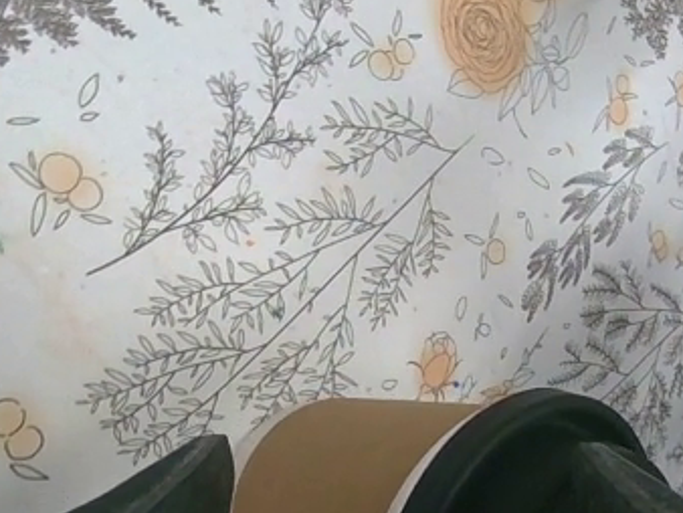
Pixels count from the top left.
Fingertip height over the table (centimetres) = 9.2
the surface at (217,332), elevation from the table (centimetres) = 0.0
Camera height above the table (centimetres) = 20.8
